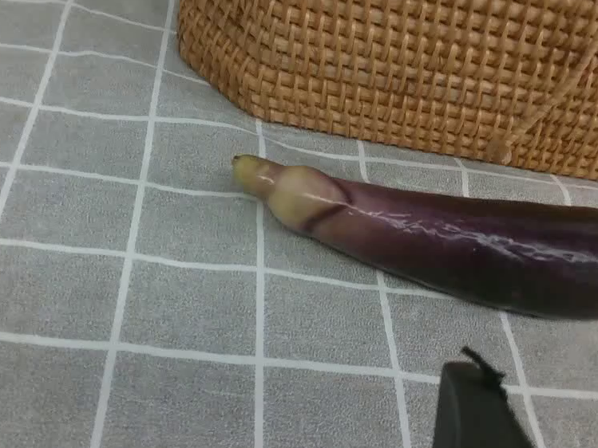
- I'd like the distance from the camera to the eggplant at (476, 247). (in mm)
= 264
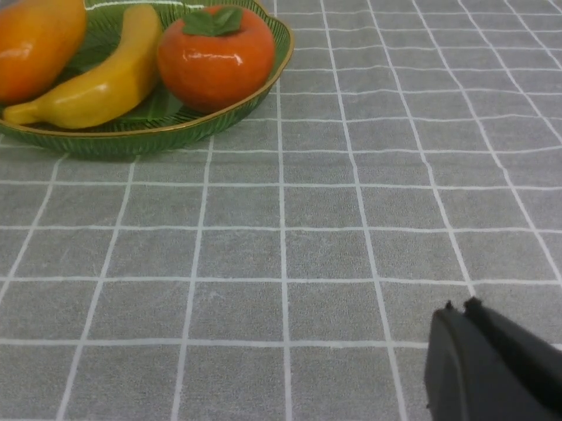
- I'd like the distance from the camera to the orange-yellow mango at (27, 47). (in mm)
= 358
